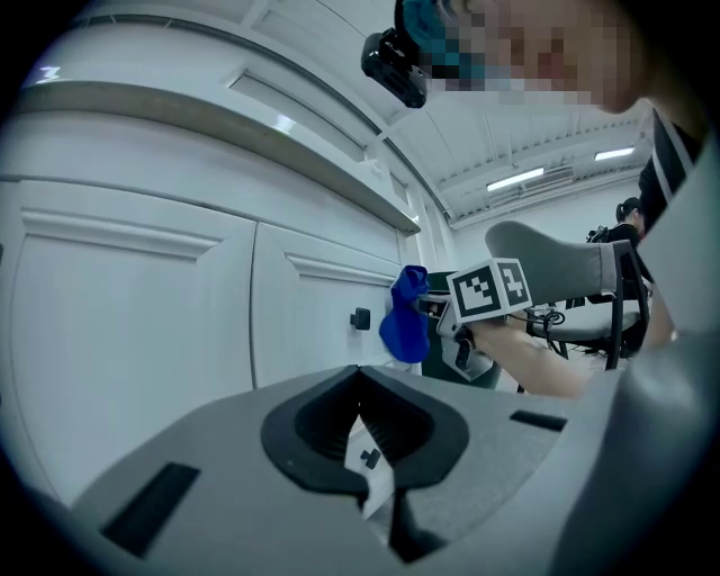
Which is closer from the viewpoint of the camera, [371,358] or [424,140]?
[371,358]

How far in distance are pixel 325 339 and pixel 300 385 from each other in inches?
4.96

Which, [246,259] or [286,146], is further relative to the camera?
[286,146]

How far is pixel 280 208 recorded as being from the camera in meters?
0.180

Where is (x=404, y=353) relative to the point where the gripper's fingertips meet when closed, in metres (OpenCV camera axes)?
(0.074, 0.071, 0.177)

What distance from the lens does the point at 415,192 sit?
2614 mm

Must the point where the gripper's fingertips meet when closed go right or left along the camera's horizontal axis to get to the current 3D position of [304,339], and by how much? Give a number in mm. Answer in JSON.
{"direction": "left", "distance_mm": 69}

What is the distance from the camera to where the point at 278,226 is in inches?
6.91

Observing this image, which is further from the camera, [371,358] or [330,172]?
[371,358]

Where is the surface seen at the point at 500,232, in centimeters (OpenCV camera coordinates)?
(46.3, -17.3, 44.7)

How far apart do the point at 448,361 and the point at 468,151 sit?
137.93 inches

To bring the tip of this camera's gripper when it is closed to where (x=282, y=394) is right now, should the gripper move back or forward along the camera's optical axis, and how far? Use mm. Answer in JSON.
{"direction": "back", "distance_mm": 43}

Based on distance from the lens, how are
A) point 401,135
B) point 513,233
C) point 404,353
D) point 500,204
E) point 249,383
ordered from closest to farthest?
point 249,383
point 404,353
point 513,233
point 401,135
point 500,204

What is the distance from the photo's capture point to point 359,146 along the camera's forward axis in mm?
1852

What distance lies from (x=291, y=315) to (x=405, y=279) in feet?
0.639

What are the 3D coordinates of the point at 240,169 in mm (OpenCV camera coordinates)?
(-134, -131, 145)

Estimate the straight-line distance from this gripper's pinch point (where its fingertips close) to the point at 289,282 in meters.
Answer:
0.118

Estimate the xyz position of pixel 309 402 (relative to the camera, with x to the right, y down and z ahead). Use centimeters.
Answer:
(-2.1, 5.1, 6.3)

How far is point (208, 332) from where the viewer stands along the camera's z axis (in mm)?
110

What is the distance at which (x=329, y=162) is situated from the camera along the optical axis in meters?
0.201

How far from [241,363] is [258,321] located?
42 millimetres

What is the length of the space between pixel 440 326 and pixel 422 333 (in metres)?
0.074

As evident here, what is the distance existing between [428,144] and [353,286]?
3.027m

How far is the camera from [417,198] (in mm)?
2578

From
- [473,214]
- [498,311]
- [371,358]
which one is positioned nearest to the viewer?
[498,311]

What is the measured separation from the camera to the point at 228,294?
127 mm

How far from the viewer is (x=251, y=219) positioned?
0.499ft
